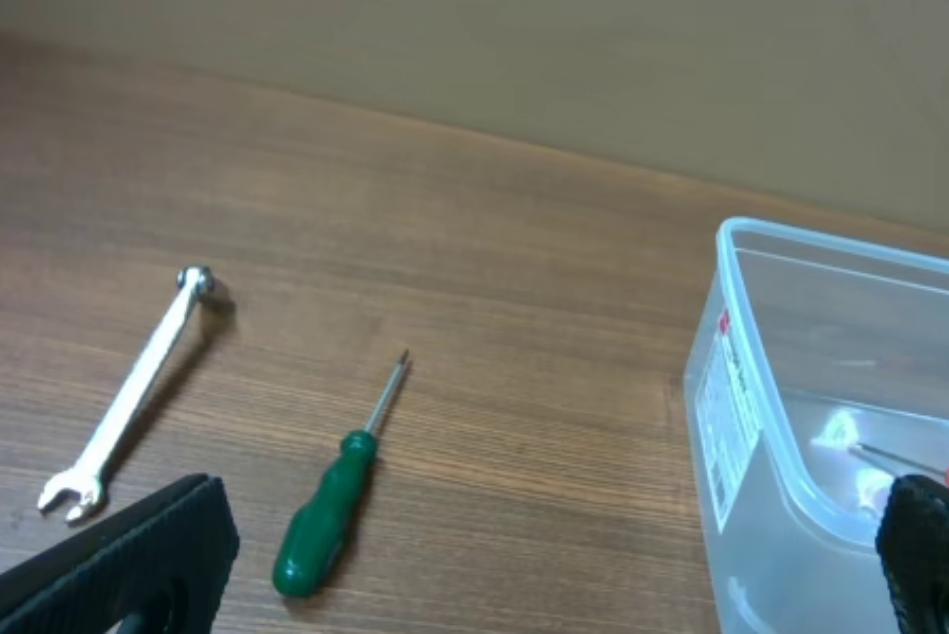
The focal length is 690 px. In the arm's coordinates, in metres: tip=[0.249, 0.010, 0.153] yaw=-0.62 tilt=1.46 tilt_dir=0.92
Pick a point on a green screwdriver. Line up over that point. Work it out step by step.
Green screwdriver: at (314, 539)
Spot straight below the gripper: below the picture
Offset right in the picture ≈ -0.057 m
Offset up in the picture ≈ 0.091 m
Picture right, in the arm's axes = (cos(yaw), sin(yaw)) = (cos(-0.62), sin(-0.62)) = (0.814, -0.581)
Picture up, in the arm's axes = (-sin(yaw), cos(yaw)) = (0.581, 0.814)
Move = offset right · picture right + offset up · picture up = -0.057 · (0.814, -0.581) + 0.091 · (0.581, 0.814) = (0.006, 0.107) m
New position = tip + move = (0.249, 0.010) + (0.006, 0.107) = (0.255, 0.117) m
Distance to move = √(0.006² + 0.107²) = 0.107 m
Lined up to begin with (within 0.02 m)? 0.107 ≥ 0.02, so no
